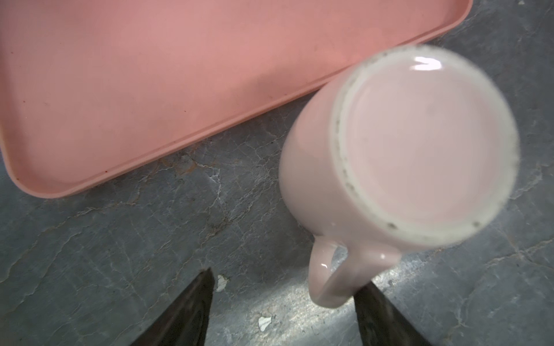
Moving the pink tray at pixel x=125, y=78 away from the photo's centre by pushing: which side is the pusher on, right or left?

Right.

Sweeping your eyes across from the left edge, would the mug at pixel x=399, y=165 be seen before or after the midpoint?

After.

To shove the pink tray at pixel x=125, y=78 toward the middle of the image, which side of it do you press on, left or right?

Left.

